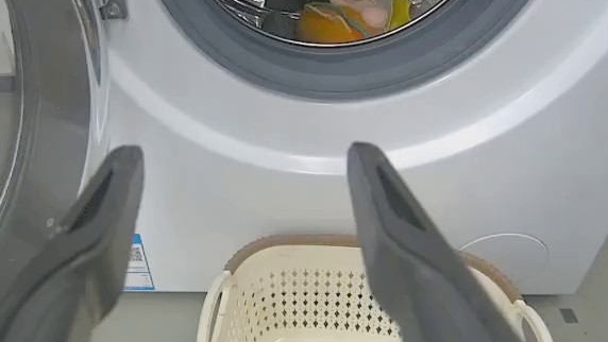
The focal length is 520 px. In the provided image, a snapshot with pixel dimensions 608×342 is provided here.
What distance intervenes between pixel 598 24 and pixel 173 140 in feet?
1.299

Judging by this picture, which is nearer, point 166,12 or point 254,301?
point 166,12

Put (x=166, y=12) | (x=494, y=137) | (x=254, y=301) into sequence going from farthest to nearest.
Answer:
(x=254, y=301) → (x=494, y=137) → (x=166, y=12)

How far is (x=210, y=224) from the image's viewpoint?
1.925 ft

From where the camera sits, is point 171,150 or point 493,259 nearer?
point 171,150

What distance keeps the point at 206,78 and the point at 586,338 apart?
0.554 m

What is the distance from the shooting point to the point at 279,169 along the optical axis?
534 millimetres

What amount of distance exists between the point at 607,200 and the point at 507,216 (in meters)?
0.101

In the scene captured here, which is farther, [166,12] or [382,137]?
[382,137]

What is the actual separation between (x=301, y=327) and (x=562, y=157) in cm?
35.0

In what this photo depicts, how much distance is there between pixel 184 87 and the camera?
0.487 m

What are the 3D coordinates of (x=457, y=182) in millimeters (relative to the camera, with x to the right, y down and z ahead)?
(156, 11, 549)

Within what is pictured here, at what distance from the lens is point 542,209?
0.576 metres

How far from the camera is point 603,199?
1.868ft

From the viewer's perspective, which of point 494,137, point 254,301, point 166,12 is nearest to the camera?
point 166,12

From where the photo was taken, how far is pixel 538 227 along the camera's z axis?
597 mm

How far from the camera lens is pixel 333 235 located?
589mm

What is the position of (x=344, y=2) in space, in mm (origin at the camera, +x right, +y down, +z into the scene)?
(55, -226, 690)

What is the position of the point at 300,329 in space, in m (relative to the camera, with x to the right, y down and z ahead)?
(-0.006, 0.194, 0.653)

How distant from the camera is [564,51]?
0.471 metres

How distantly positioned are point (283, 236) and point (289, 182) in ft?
0.234

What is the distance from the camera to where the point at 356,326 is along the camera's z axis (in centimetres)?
64.9

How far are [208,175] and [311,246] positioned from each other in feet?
0.460
